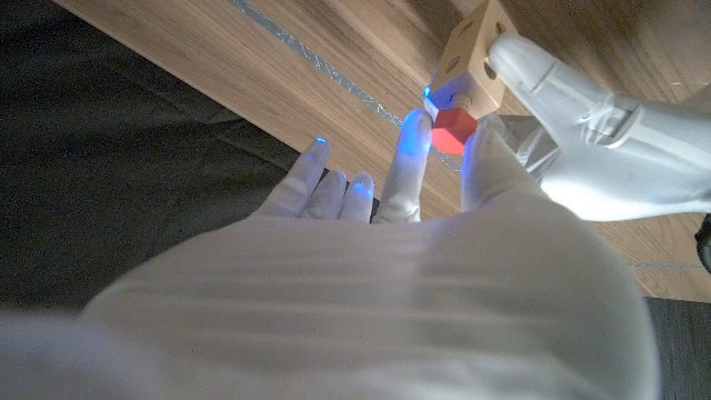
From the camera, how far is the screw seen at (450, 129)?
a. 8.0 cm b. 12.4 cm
b
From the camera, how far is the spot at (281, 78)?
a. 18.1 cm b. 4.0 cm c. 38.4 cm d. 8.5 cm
c
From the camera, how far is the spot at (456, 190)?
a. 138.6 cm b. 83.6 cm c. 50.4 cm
c
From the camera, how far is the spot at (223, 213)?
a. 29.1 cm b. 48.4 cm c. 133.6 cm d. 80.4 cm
b
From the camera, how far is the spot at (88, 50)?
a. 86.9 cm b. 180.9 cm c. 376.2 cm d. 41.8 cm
d
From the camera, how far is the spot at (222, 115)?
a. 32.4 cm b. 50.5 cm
b
